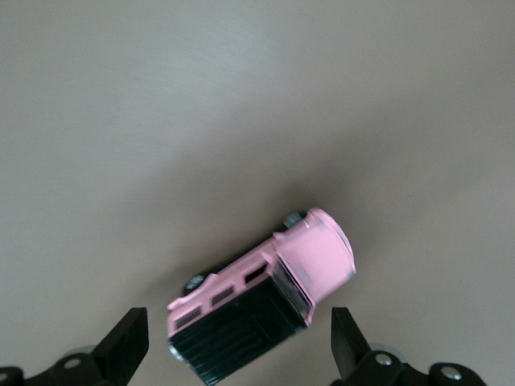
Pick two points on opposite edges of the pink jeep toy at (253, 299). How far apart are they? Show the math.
Physical size ≈ 12.4 cm
Opposite edges: (171, 351), (347, 240)
Size in pixels = √((347 − 171)² + (351 − 240)²) = 208 px
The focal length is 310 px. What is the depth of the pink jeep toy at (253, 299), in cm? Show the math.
Depth = focal length × physical size ÷ size in pixels = 310 × 12.4 ÷ 208 = 18.5 cm
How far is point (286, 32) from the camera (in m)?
0.191
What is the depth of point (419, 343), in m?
0.256
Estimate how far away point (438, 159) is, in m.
0.220
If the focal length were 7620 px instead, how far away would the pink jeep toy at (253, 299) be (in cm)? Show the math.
Depth = focal length × physical size ÷ size in pixels = 7620 × 12.4 ÷ 208 = 454.3 cm
